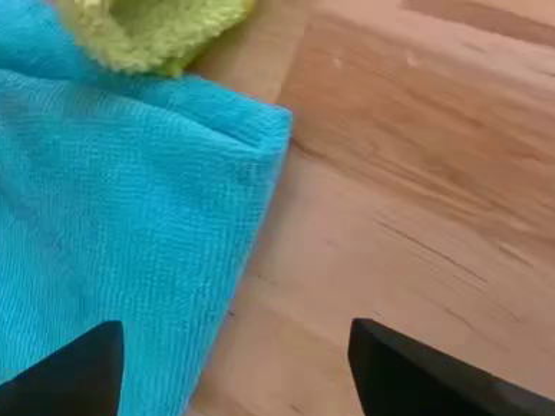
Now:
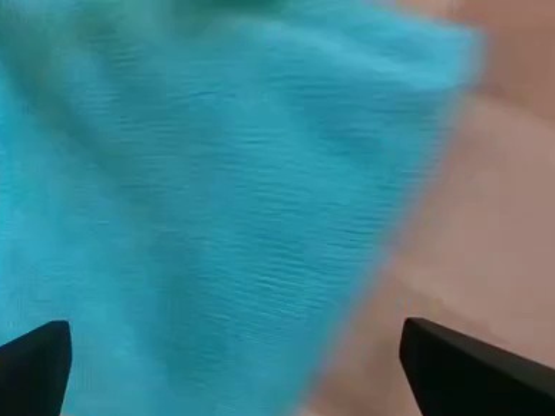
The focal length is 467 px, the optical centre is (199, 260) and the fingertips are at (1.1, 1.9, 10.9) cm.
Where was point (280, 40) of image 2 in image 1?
[148, 116]
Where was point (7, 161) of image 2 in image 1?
out of view
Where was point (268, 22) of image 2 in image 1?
[143, 99]
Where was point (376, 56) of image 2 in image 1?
[217, 130]
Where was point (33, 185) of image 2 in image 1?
out of view
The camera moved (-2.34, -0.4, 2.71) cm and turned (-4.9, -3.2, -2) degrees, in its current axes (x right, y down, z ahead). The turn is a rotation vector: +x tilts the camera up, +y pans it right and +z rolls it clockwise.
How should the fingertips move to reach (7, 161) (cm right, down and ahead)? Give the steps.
In image 1: out of view, so can't triangulate
Estimated depth ≈ 17.1 cm
Right of the camera = (x − centre x) × depth ÷ focal length = (7 − 199) × 17.1 ÷ 467 = -7.0 cm
Down from the camera = (y − centre y) × depth ÷ focal length = (161 − 260) × 17.1 ÷ 467 = -3.6 cm
From the fingertips = (right, down, depth) − fingertips = (-7.0, -3.6, 17.1) − (1.1, 1.9, 10.9) = (-8.1, -5.5, 6.2) cm
Would the fingertips close on that exact spot? no
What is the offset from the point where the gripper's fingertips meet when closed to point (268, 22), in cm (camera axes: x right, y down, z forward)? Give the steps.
In image 1: (143, 99)
Lens distortion: small
With the camera's turn undone = (143, 99) rotated by (4.9, 3.2, 2) degrees = (174, 52)
Disparity in x = 174 − 268 = -94 px
Pixels from centre = 174 − 199 = -25 px
Depth = (focal length × move right − pixels from centre × move ahead) ÷ disparity = (467 × (-2.34) − (-25) × 2.71) ÷ (-94) = (-1092.78 − (-67.75)) ÷ (-94) = -1025.03 ÷ (-94) = 10.9 cm
Right of the camera = (x − centre x) × depth ÷ focal length = (268 − 199) × 10.9 ÷ 467 = 1.6 cm
Down from the camera = (y − centre y) × depth ÷ focal length = (22 − 260) × 10.9 ÷ 467 = -5.6 cm
From the fingertips = (right, down, depth) − fingertips = (1.6, -5.6, 10.9) − (1.1, 1.9, 10.9) = (0.5, -7.5, 0.0) cm
Would the fingertips close on that exact spot? no
